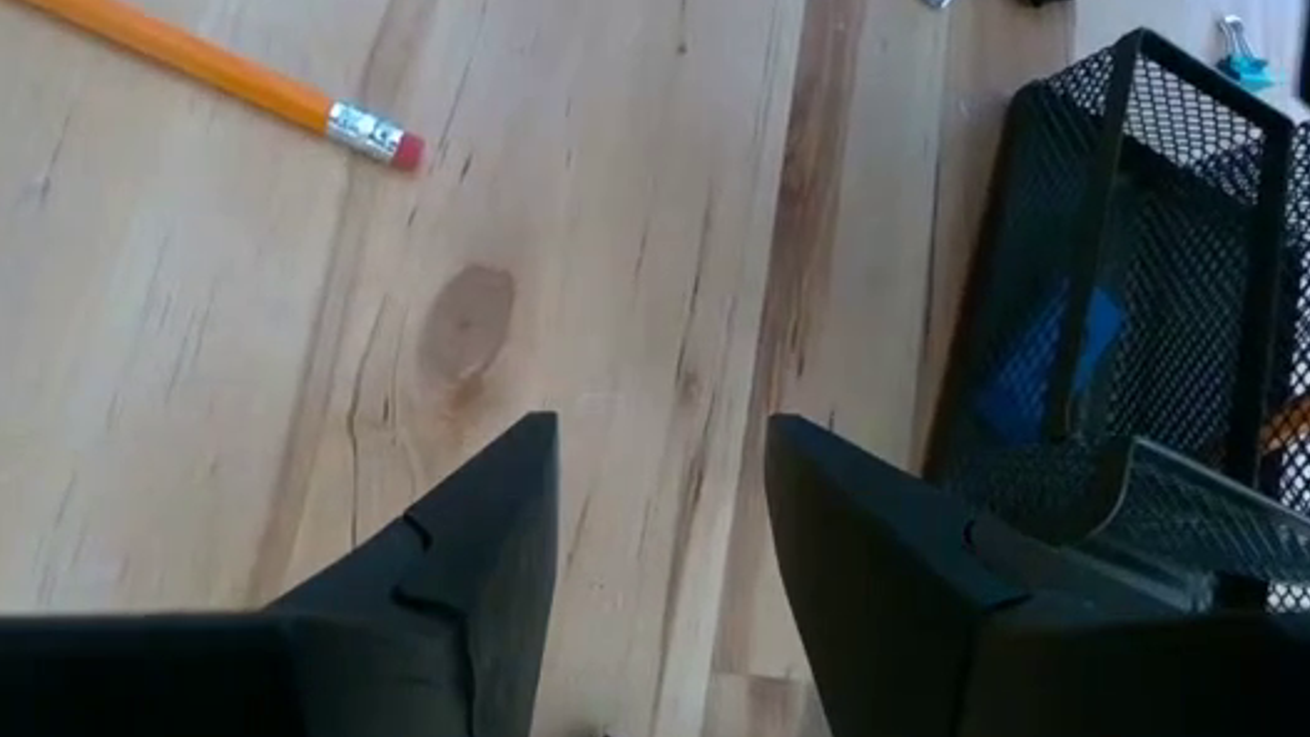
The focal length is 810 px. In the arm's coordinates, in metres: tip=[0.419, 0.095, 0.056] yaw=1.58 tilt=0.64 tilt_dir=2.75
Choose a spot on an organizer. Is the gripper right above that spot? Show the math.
Organizer: at (1181, 359)
Spot straight below the gripper: (565, 461)
Error right in the picture ~ 0.169 m
Error up in the picture ~ 0.029 m
Picture right, in the arm's axes = (cos(yaw), sin(yaw)) = (cos(1.58), sin(1.58)) = (-0.009, 1.000)
Picture up, in the arm's axes = (-sin(yaw), cos(yaw)) = (-1.000, -0.009)
Move = error right * picture right + error up * picture up = 0.169 * (-0.009, 1.000) + 0.029 * (-1.000, -0.009) = (-0.031, 0.169) m
Target = tip + move = (0.419, 0.095) + (-0.031, 0.169) = (0.388, 0.264) m
Length of the move = sqrt((-0.031)**2 + 0.169**2) = 0.172 m
Lined up (within 0.02 m)? 0.172 >= 0.02, so no
